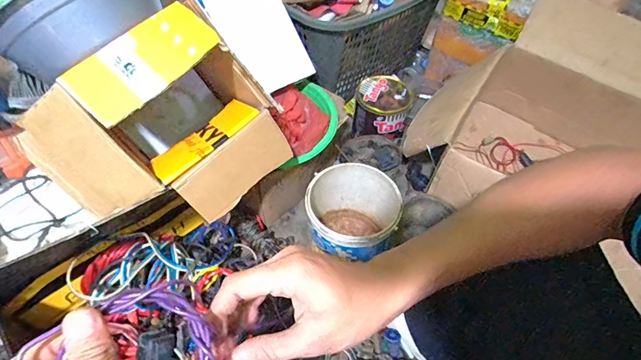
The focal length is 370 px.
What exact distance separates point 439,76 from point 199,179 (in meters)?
0.839

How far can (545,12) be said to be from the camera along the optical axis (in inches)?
34.26

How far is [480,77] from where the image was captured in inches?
32.88

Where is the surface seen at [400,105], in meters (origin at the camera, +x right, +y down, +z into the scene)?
(0.203, -0.190, 0.934)

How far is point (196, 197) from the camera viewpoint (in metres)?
0.578

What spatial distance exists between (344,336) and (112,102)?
41.1cm

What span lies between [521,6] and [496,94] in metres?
0.215

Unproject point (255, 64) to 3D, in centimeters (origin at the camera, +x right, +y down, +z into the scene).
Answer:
(-14.4, -25.6, 81.7)

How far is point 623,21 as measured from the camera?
2.564 ft

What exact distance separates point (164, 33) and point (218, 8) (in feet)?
1.047

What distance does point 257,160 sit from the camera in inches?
24.67

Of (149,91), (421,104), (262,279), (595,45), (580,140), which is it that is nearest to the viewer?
(262,279)

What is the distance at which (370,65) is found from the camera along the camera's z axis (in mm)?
1032

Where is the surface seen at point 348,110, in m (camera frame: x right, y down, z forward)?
(0.084, -0.208, 1.092)

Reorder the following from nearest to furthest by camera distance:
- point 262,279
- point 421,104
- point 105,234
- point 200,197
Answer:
point 262,279 → point 200,197 → point 105,234 → point 421,104

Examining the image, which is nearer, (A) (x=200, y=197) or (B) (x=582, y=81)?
(A) (x=200, y=197)

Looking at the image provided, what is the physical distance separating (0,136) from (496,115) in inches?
44.66

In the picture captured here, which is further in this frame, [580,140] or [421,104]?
[421,104]

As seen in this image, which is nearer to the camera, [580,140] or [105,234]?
[105,234]

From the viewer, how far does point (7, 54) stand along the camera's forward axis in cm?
55.3

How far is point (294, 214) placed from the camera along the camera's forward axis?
3.003ft

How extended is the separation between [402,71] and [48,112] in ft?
3.071

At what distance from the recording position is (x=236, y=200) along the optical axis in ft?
2.058
